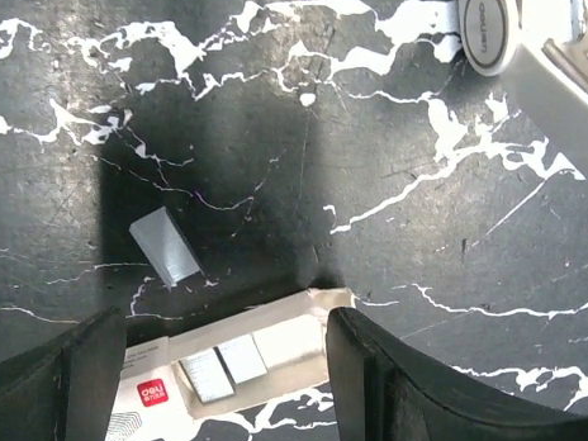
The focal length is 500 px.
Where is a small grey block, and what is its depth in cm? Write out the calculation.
Location: (155, 232)
Edges: (145, 216), (183, 278)
Apparent span = sqrt((183 - 145)**2 + (278 - 216)**2) = 73 px
Physical span ~ 2.4 cm
Distance = focal length * physical span / apparent span = 500 * 2.4 / 73 = 16.4 cm
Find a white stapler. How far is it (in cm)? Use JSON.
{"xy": [535, 8], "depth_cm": 12.3}
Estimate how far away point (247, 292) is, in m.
0.171
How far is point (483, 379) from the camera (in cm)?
19.6
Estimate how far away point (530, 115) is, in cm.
12.5
